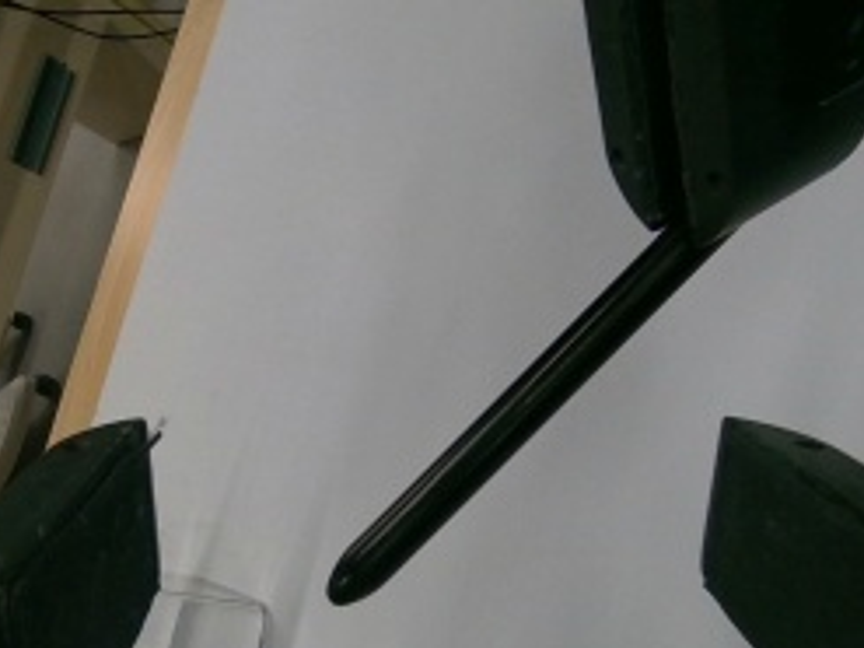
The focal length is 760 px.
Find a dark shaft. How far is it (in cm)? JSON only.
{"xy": [669, 260], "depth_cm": 10.6}
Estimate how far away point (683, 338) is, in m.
0.210
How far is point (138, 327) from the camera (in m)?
0.424
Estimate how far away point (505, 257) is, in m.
0.260
